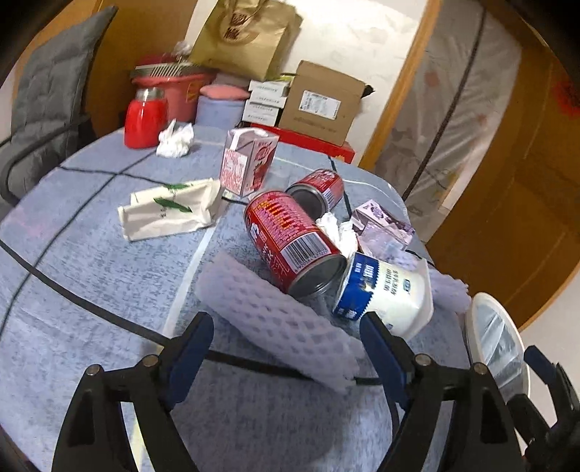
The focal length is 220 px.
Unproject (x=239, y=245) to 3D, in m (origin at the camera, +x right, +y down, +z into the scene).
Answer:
(-0.042, -0.007, 0.193)

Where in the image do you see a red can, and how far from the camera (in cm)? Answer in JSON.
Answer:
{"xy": [290, 236], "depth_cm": 15.4}

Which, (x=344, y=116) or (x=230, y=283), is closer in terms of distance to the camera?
(x=230, y=283)

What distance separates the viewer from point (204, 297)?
13.2 centimetres

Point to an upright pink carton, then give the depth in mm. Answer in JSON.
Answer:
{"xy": [248, 162], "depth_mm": 217}

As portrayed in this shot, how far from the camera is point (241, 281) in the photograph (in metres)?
0.126

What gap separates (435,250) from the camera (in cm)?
132.0

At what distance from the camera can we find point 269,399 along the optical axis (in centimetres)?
10.9

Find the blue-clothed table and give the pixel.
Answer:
[91,291]

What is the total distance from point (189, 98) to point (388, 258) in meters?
0.832

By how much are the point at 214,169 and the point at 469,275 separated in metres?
1.234

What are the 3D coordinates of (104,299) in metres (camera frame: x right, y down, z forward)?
(-0.130, 0.032, 0.116)

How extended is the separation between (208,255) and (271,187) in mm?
146

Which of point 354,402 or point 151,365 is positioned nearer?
point 151,365

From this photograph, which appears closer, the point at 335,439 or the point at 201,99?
the point at 335,439

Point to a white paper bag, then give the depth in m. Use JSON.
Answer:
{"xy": [170, 209], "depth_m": 0.159}

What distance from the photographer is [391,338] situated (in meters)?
0.084

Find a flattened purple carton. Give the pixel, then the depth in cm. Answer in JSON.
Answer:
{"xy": [381, 225], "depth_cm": 22.6}

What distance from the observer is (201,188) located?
15.9 centimetres

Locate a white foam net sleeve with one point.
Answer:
[276, 309]

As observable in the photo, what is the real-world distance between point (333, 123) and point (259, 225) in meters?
0.694

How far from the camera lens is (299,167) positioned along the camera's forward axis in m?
0.361

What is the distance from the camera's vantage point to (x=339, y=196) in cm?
25.1
